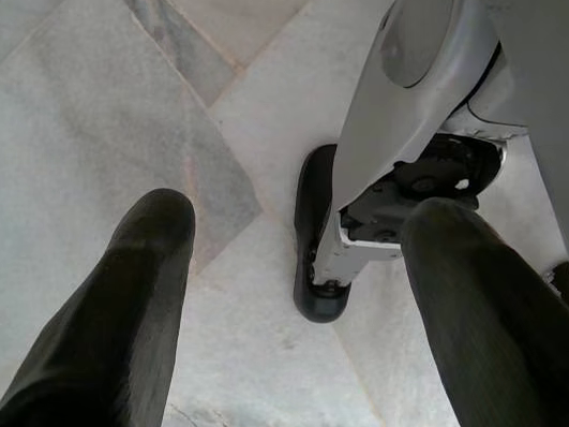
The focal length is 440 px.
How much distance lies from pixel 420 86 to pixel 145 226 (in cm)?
14.5

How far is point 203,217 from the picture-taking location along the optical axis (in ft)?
1.692

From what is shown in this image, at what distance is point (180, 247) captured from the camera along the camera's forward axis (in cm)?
8.9

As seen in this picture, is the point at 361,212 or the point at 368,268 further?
the point at 368,268

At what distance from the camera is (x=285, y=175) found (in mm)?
519

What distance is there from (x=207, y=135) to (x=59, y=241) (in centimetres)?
21.4

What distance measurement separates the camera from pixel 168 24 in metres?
0.502

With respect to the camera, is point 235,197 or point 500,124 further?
point 235,197

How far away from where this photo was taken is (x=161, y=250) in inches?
3.03

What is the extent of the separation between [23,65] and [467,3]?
51.0 centimetres

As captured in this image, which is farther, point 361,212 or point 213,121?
point 213,121

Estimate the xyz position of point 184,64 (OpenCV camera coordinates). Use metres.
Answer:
(-0.117, -0.173, 0.506)

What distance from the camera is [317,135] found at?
0.518m

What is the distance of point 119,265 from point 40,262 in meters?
0.512

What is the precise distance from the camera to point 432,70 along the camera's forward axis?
0.583ft

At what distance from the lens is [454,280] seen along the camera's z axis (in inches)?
3.21

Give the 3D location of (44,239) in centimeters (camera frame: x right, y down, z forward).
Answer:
(-28.2, 3.1, 50.6)
